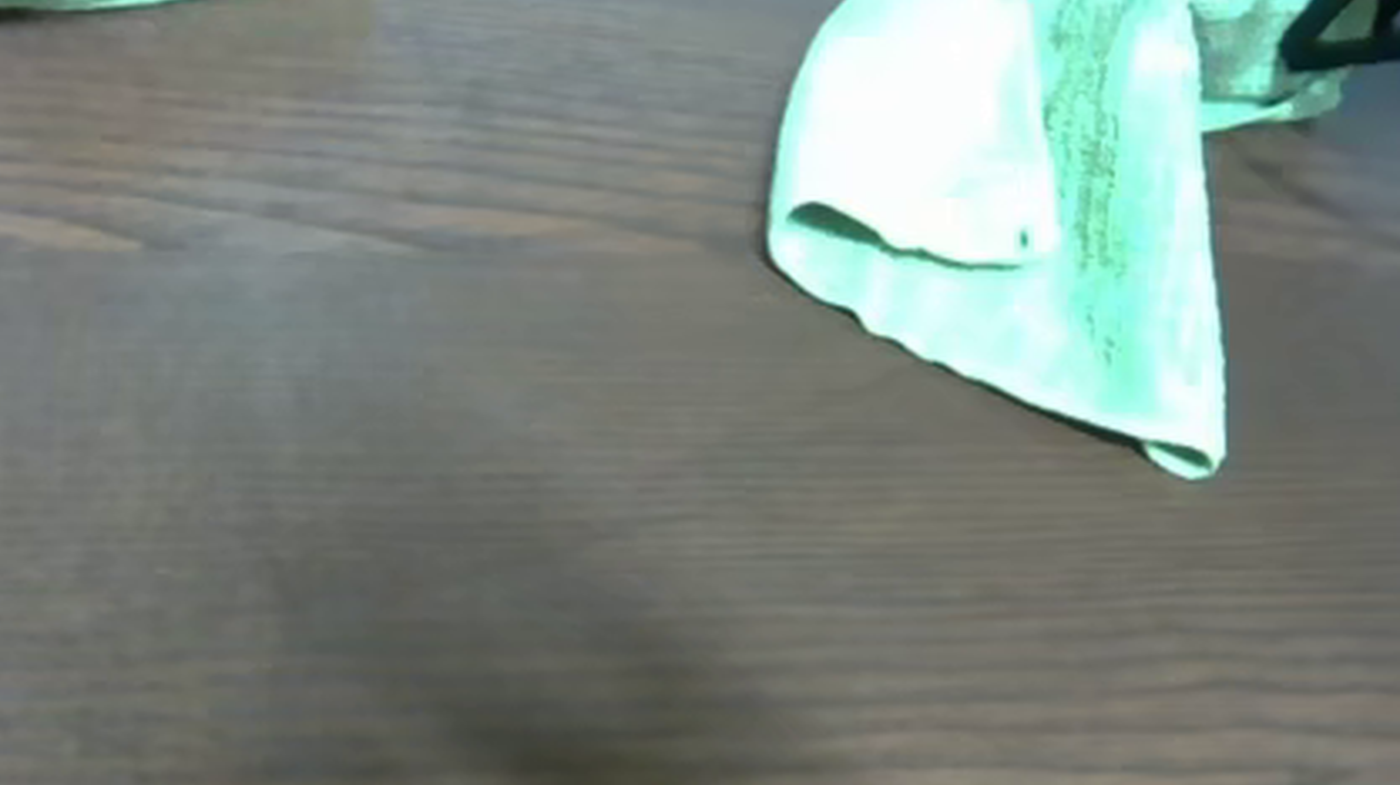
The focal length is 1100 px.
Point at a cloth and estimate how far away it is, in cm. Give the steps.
Position in the image: (1029, 65)
Edges: (801, 73), (1204, 201)
Size in pixels = sqrt((1204 - 801)**2 + (201 - 73)**2) = 423 px
Real size ~ 12.5 cm
Depth = focal length * real size / size in pixels = 1100 * 12.5 / 423 = 32.5 cm
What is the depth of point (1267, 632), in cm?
28.3
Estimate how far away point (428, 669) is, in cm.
23.9
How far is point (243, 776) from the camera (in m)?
0.219
